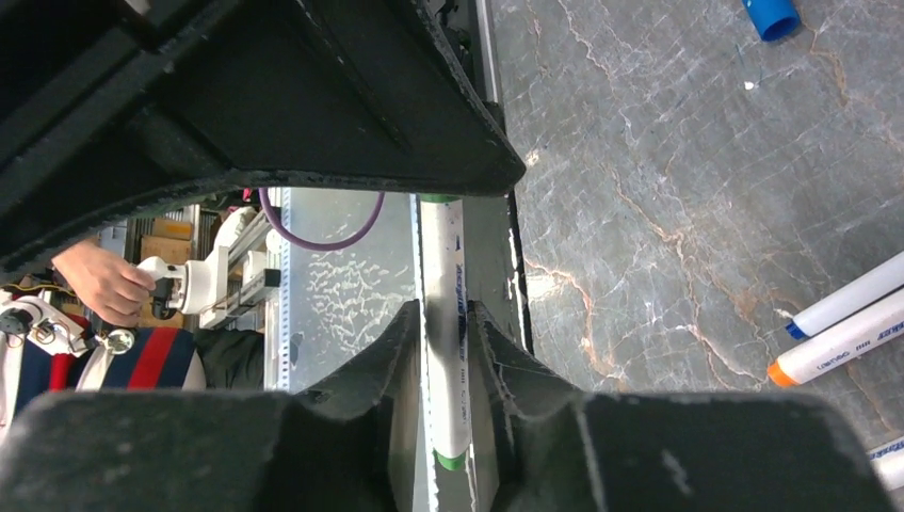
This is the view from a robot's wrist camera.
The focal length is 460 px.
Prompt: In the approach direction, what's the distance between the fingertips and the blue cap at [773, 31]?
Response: about 13.6 cm

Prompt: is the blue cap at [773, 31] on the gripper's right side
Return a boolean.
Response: true

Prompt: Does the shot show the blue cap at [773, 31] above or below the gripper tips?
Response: above

